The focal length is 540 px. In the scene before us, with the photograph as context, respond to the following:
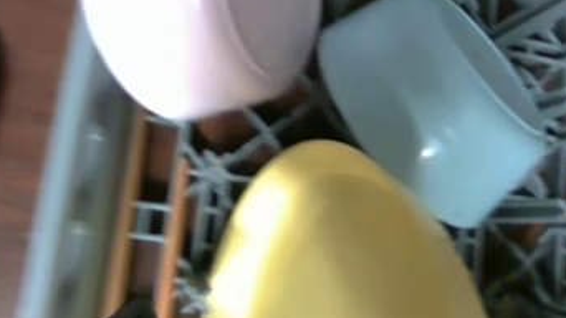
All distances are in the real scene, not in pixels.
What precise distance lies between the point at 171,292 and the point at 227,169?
69mm

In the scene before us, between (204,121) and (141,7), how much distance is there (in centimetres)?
10.9

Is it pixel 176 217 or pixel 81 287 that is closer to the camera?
pixel 81 287

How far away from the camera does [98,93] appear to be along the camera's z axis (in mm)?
219

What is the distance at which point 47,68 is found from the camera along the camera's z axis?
11.61 inches

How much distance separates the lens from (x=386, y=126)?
8.87 inches

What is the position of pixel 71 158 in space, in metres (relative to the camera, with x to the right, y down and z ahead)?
(-0.076, 0.000, 0.200)

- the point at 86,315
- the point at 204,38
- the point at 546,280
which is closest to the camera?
the point at 204,38

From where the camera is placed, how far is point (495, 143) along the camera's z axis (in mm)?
217

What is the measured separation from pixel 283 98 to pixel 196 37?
0.111 meters

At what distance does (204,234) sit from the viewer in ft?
0.946

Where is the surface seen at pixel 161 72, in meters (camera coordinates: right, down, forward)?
(-0.046, -0.033, 0.207)

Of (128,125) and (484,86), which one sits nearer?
(484,86)

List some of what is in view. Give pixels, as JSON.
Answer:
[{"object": "plate", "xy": [340, 284]}]

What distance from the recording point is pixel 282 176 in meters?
0.223

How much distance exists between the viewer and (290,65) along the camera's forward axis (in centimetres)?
23.2

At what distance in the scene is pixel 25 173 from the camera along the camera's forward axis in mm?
288

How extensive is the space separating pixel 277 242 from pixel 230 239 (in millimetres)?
34
